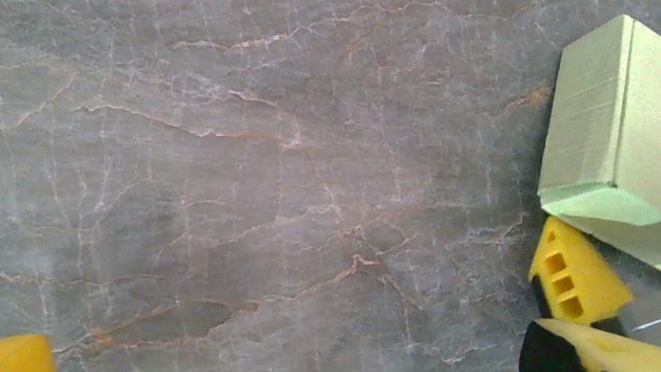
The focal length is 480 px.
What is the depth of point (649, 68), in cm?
24.5
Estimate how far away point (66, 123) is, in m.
0.20
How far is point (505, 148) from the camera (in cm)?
26.9
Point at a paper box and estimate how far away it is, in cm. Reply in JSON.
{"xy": [605, 178], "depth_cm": 22.0}
